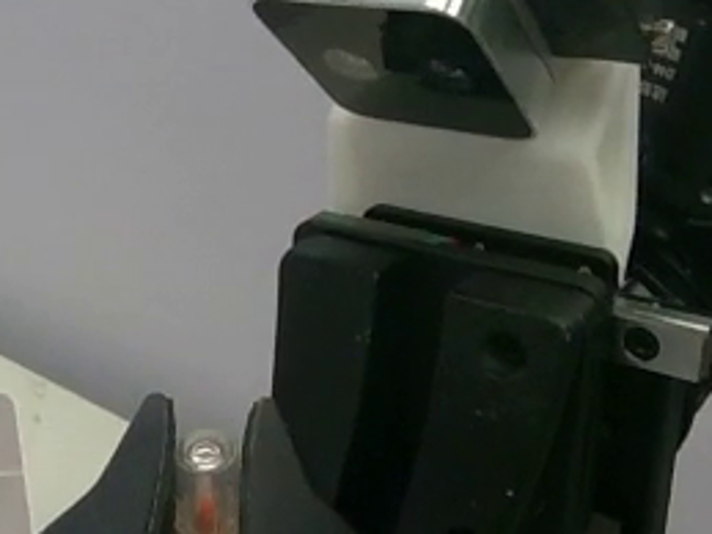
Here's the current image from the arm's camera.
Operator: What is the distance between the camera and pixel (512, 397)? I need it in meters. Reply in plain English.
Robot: It's roughly 0.168 m from the lens.
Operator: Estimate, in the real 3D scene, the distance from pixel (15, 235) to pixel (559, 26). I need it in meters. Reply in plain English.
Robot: I'd say 0.781 m.
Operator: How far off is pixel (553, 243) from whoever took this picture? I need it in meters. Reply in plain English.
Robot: About 0.184 m from the camera.
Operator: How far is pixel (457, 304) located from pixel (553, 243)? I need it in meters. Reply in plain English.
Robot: It comes to 0.023 m.
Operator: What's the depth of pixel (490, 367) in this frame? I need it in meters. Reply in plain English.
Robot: Maybe 0.171 m.
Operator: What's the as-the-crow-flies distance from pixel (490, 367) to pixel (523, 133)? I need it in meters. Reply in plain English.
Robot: About 0.039 m apart.
